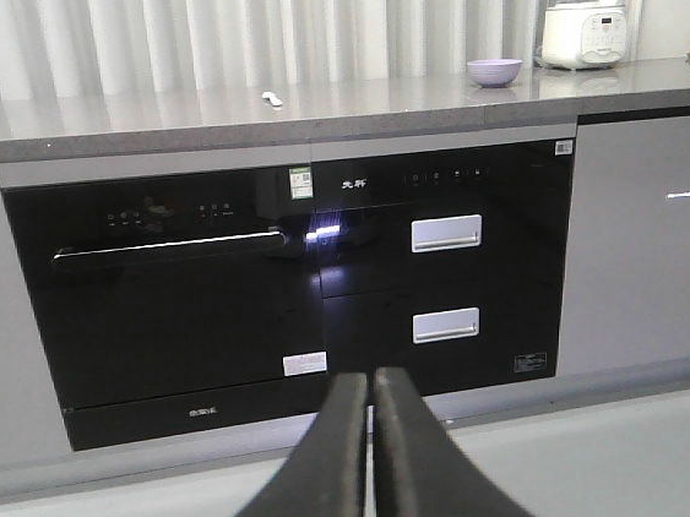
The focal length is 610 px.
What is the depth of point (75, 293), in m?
1.226
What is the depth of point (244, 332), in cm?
134.0
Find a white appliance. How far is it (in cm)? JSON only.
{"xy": [582, 32], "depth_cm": 165.8}
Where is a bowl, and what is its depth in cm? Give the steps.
Position in the image: (495, 74)
Endpoints: (468, 73), (517, 73)
Apparent size = 517 − 468 = 49 px
True size ≈ 11.5 cm
Distance from the camera = focal length × true size ÷ apparent size = 610 × 11.5 ÷ 49 = 143.2 cm
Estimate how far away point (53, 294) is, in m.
1.217
